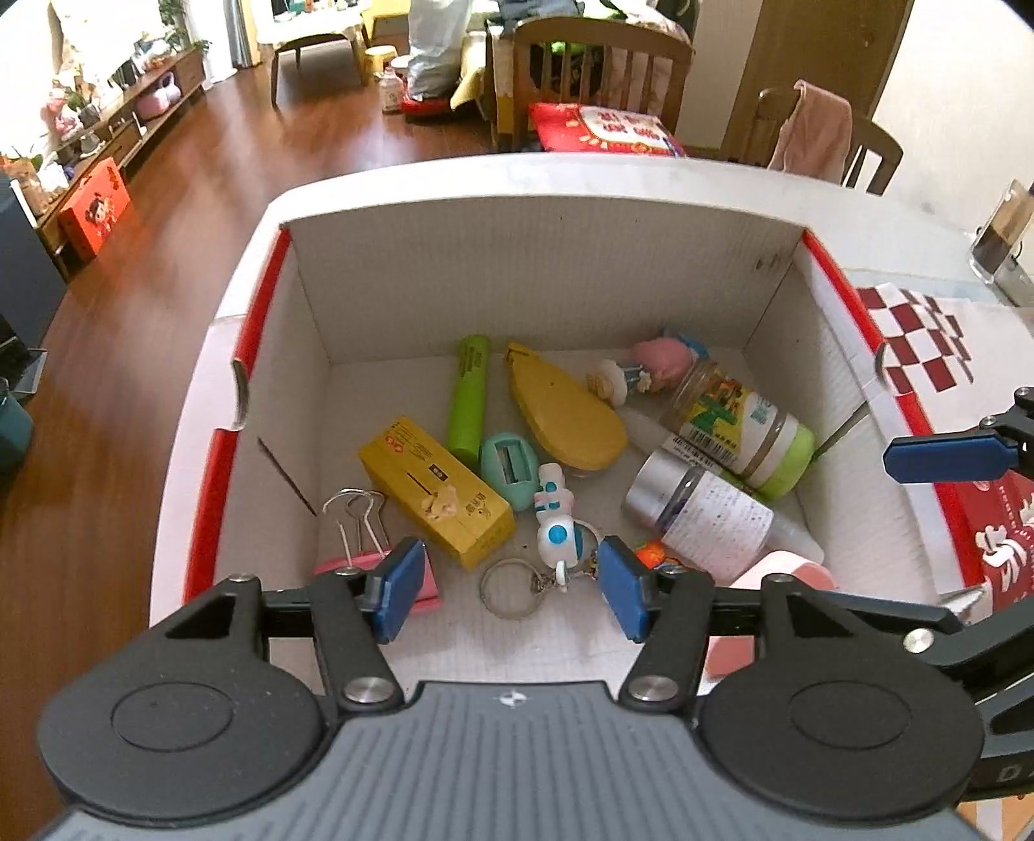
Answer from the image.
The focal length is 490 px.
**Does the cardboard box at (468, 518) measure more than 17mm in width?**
yes

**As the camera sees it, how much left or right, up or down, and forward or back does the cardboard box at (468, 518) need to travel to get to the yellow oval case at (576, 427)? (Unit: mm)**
right by 50mm, up by 39mm, forward by 36mm

